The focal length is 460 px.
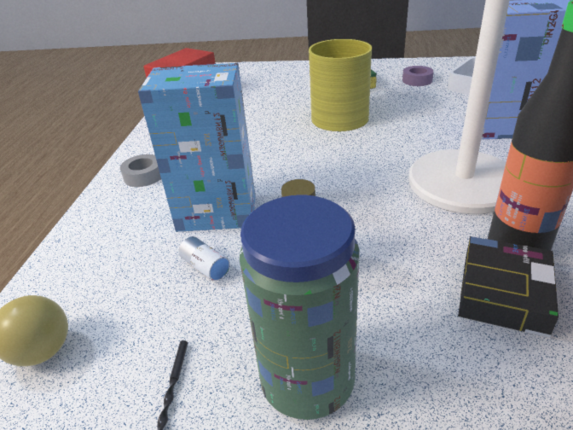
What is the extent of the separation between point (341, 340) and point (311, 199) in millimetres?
91

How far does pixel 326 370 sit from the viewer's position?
0.981ft

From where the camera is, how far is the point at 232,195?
1.629 ft

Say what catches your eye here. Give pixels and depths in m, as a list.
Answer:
- battery [204,258]: 0.450 m
- box [200,144]: 0.460 m
- ball [28,330]: 0.361 m

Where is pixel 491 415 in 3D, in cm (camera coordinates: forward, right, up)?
(32.8, 14.7, -14.3)

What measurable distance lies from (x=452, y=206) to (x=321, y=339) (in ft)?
0.98

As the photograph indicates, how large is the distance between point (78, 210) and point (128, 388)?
0.931 feet

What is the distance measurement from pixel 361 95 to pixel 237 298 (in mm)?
381

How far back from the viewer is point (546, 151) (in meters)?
0.38

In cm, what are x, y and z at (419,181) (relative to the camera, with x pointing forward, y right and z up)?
(55.1, 16.0, 4.0)

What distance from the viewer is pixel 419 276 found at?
443mm

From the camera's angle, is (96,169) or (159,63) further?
(96,169)

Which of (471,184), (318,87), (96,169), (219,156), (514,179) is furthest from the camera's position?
(96,169)

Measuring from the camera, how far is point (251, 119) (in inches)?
29.77

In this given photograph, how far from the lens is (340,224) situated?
269 mm

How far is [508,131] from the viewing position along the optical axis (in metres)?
0.64

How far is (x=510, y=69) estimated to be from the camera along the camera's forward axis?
1.937 ft
